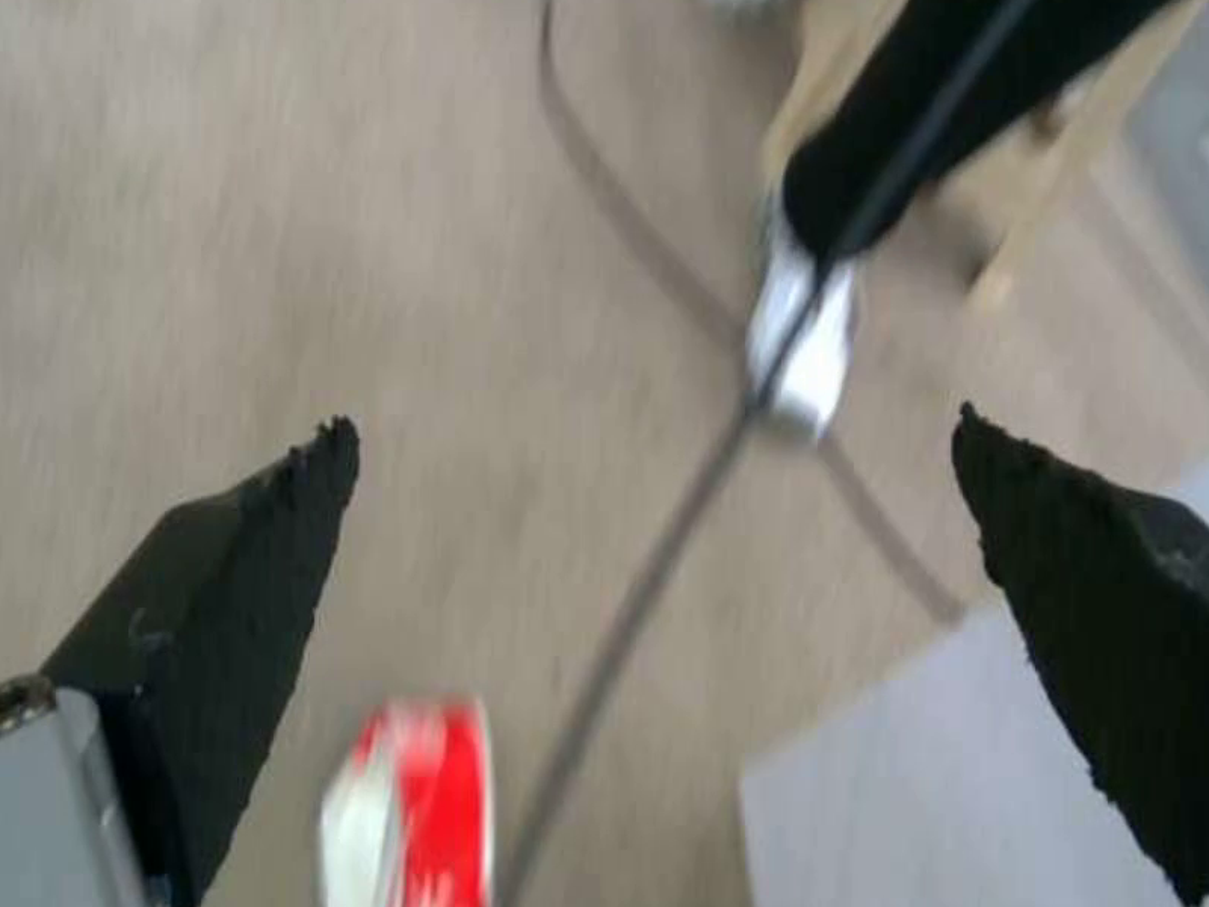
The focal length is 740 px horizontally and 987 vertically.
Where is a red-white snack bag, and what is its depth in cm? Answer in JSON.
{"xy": [411, 795], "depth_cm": 41.4}
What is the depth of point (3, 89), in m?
0.513
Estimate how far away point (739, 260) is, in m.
0.770
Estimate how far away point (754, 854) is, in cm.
50.3
